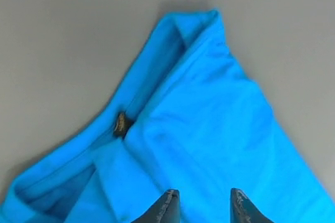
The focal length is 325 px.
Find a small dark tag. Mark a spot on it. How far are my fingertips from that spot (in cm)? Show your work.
Where the fingertips would meet: at (203, 197), depth ≈ 14.9 cm
Small dark tag: at (121, 124), depth ≈ 22.4 cm
Forward = object depth − fingertip depth = 22.4 − 14.9 = 7.5 cm
Right of the fingertips ≈ -5.6 cm
Down from the fingertips ≈ -4.0 cm
Distance = √(forward² + right² + down²) = √(7.5² + (-5.6)² + (-4.0)²) = 10.2 cm
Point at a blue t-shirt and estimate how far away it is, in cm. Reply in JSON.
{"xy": [206, 146], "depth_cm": 25.1}
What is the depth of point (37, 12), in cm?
19.6
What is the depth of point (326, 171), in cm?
32.6
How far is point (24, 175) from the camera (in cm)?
20.7
